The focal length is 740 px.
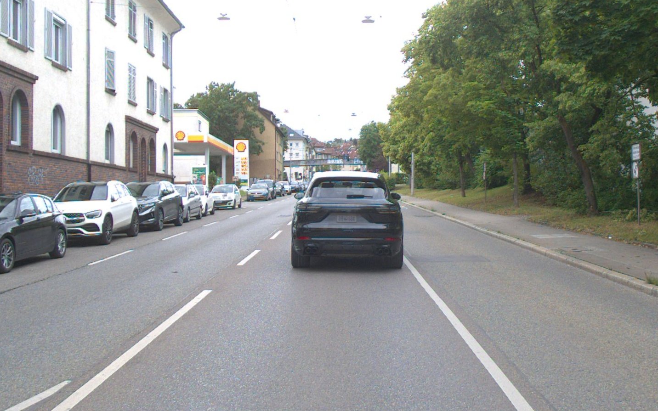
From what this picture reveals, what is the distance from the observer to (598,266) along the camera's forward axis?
12.7 metres

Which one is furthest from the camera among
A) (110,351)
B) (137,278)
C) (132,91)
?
(132,91)

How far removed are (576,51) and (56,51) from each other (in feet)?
68.1

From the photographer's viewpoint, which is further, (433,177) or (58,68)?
(433,177)

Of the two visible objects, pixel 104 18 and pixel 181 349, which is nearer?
pixel 181 349

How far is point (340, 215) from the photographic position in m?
12.1

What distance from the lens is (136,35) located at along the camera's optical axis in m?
37.8

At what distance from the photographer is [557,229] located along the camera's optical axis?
20.9m

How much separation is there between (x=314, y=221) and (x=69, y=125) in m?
19.4

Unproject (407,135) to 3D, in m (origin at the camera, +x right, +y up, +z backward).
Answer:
(6.58, 5.58, -61.88)

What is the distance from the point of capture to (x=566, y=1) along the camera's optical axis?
13.2m

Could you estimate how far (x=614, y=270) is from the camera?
472 inches

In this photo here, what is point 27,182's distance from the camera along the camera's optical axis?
2477cm

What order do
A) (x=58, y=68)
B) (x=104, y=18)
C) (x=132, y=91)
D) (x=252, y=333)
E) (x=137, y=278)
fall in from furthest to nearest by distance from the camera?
(x=132, y=91) → (x=104, y=18) → (x=58, y=68) → (x=137, y=278) → (x=252, y=333)

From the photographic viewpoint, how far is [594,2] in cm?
1290

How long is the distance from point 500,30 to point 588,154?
4.98 metres

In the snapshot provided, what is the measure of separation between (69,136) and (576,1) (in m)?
21.2

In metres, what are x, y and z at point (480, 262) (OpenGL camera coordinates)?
(2.91, -1.06, -14.19)

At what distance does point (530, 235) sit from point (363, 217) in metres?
8.33

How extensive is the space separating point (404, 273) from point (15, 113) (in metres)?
17.5

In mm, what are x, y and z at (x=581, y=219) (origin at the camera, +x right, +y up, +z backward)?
(7629, -411, -22173)

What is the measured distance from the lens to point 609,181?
2389cm

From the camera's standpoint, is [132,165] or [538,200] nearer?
[538,200]
